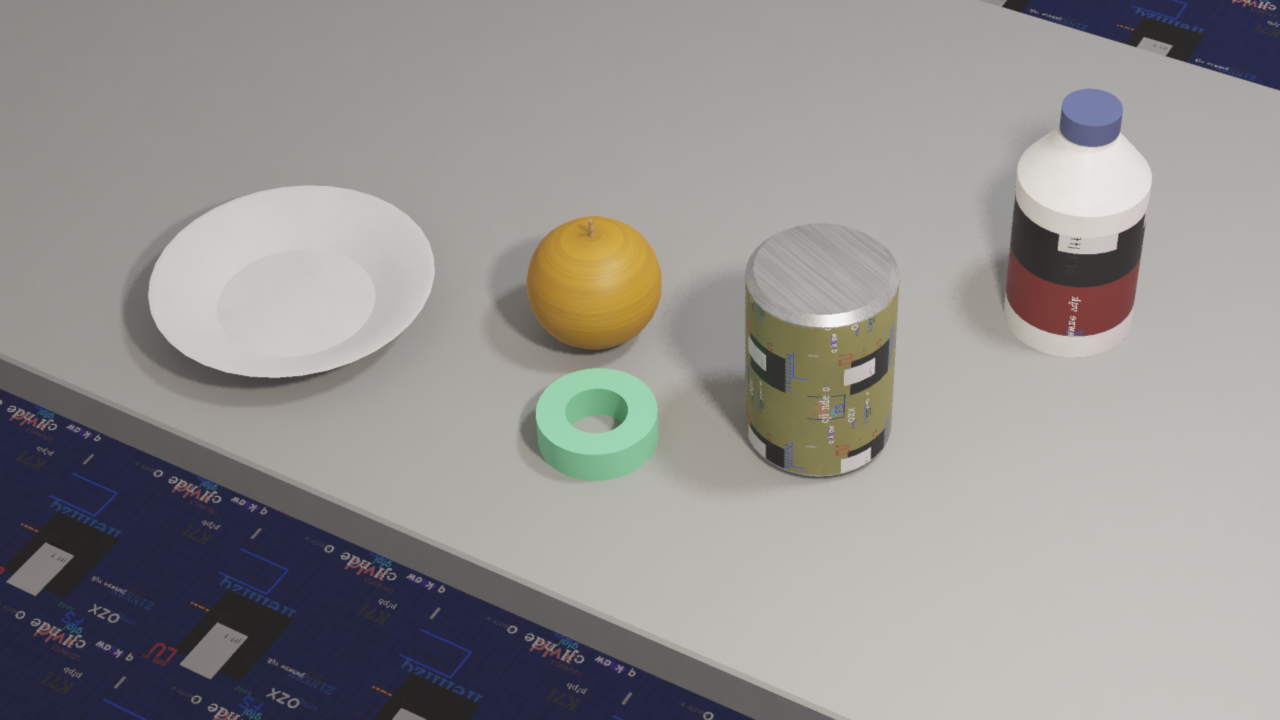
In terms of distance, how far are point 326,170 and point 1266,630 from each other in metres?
0.592

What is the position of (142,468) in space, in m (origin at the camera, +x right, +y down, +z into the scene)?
(-0.474, 0.103, 2.364)

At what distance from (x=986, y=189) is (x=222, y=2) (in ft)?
1.630

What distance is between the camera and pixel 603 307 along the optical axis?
1.270 m

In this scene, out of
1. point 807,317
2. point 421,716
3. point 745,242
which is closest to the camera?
point 807,317

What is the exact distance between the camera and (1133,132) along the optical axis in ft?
4.690

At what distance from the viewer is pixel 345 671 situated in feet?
7.147

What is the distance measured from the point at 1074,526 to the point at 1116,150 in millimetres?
188

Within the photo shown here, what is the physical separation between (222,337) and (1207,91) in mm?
589

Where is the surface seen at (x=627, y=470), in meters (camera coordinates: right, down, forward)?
(-0.006, 0.055, 1.245)

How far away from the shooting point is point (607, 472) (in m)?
1.241

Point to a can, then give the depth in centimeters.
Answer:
[820,348], 117.5 centimeters

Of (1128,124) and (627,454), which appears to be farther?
(1128,124)

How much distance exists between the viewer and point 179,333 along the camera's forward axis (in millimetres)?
1306

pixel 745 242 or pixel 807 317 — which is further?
pixel 745 242

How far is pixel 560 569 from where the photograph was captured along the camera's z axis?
1.203 meters

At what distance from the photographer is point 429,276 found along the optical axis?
4.353 feet

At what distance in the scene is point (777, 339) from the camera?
3.878ft
